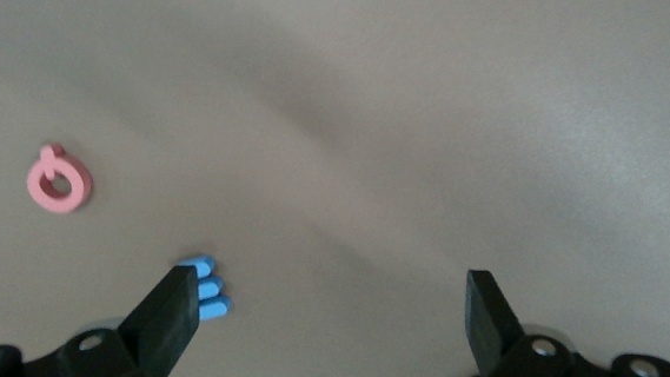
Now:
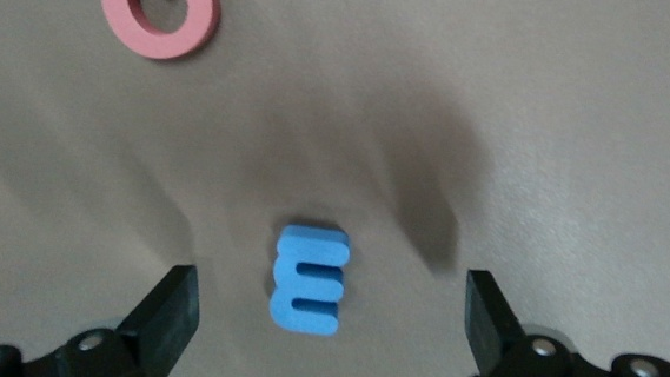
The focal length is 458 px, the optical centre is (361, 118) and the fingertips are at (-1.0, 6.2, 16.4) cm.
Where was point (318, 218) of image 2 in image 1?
[190, 252]
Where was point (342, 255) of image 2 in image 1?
[205, 268]
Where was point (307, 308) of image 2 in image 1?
[205, 303]
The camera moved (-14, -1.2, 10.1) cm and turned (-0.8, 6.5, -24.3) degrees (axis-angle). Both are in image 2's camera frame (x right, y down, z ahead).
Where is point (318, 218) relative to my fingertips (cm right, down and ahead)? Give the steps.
Same point in image 1: (190, 252)
Lens distortion: small
Without the rotation = (190, 252) rotated by (0.8, -6.5, 24.3) degrees = (88, 155)
Disparity in x = 88 − 318 = -230 px
Pixels from centre = 88 − 361 = -273 px
Depth = (focal length × move right − pixels from centre × move ahead) ÷ disparity = (458 × (-14) − (-273) × 10.1) ÷ (-230) = (-6412 − (-2757.3)) ÷ (-230) = -3654.7 ÷ (-230) = 15.9 cm
Right of the camera = (x − centre x) × depth ÷ focal length = (318 − 361) × 15.9 ÷ 458 = -1.5 cm
Down from the camera = (y − centre y) × depth ÷ focal length = (218 − 118) × 15.9 ÷ 458 = 3.5 cm
Offset = (right, down, depth) − fingertips = (-1.5, 3.5, 15.9) − (-1.0, 6.2, 16.4) = (-0.5, -2.7, -0.5) cm
Is that point where the fingertips would close? no
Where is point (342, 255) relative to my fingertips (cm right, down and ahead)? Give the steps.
Same point in image 1: (205, 268)
Lens distortion: small
Without the rotation = (205, 268) rotated by (0.8, -6.5, 24.3) degrees = (96, 177)
Disparity in x = 96 − 342 = -246 px
Pixels from centre = 96 − 361 = -265 px
Depth = (focal length × move right − pixels from centre × move ahead) ÷ disparity = (458 × (-14) − (-265) × 10.1) ÷ (-246) = (-6412 − (-2676.5)) ÷ (-246) = -3735.5 ÷ (-246) = 15.2 cm
Right of the camera = (x − centre x) × depth ÷ focal length = (342 − 361) × 15.2 ÷ 458 = -0.6 cm
Down from the camera = (y − centre y) × depth ÷ focal length = (255 − 118) × 15.2 ÷ 458 = 4.5 cm
Offset = (right, down, depth) − fingertips = (-0.6, 4.5, 15.2) − (-1.0, 6.2, 16.4) = (0.4, -1.7, -1.2) cm
Is that point where the fingertips would close? maybe
